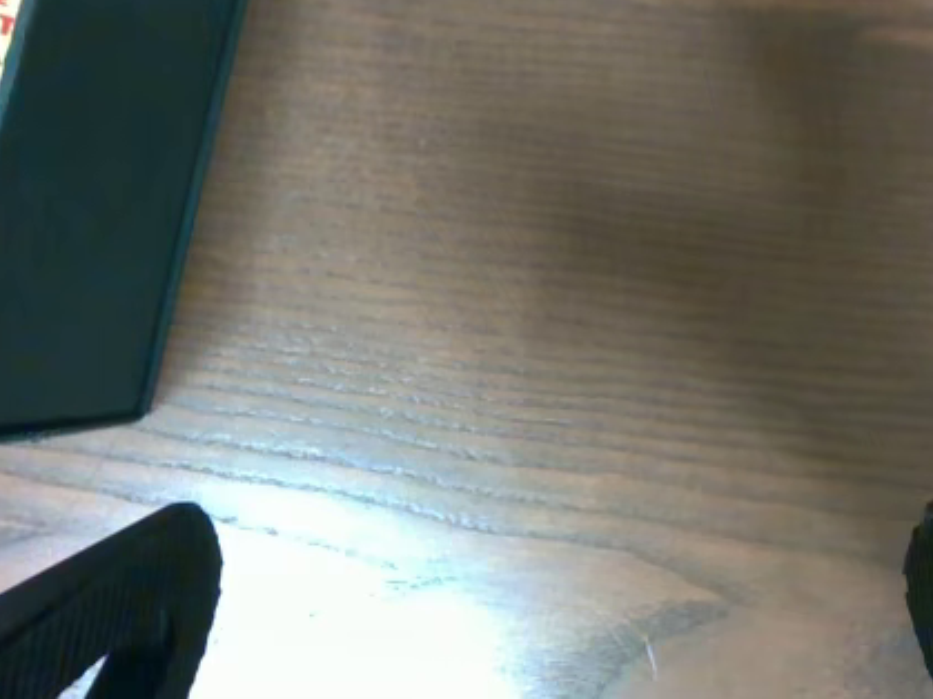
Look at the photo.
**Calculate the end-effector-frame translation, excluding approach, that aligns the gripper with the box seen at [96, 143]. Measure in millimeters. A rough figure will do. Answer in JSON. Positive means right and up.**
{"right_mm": -108, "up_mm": 33}

